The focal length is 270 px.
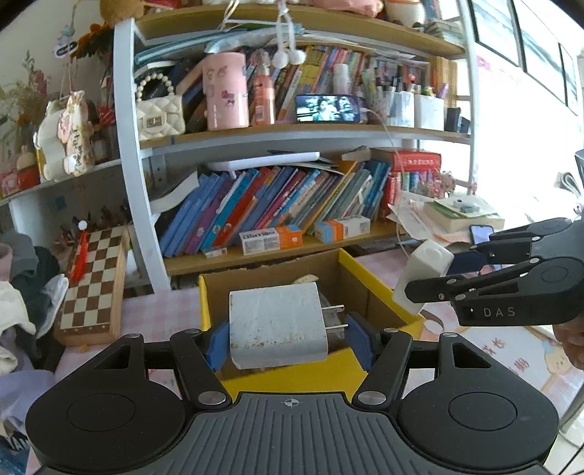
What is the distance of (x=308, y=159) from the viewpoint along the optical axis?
1.838 ft

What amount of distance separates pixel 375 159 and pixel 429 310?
496mm

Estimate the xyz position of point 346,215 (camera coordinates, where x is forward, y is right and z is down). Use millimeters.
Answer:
(740, 148, -101)

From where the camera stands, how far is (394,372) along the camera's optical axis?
0.070m

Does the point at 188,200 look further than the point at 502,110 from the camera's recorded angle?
No

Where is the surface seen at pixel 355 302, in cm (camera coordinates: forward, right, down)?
(42.9, 10.1, 8.2)

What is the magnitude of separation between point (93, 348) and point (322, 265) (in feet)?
1.494

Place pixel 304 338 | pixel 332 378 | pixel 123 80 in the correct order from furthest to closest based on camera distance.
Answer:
pixel 123 80, pixel 332 378, pixel 304 338

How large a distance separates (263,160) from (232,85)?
169 millimetres

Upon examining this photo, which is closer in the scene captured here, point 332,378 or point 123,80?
point 332,378

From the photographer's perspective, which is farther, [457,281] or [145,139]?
[145,139]

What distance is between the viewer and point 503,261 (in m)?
0.173

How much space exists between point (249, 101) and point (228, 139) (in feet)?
0.382

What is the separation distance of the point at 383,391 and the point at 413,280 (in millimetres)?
154

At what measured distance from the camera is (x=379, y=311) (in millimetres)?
366

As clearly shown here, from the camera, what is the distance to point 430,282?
7.07 inches

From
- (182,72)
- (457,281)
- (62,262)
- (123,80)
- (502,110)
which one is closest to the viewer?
(457,281)

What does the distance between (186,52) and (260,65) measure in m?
0.165

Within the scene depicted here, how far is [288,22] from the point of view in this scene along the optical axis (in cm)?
39.6

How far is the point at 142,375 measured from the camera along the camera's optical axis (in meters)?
0.062

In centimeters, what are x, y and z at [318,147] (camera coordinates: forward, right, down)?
(77.4, 7.6, -31.4)

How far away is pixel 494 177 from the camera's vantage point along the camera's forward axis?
1.096 m

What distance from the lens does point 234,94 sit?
0.458 metres
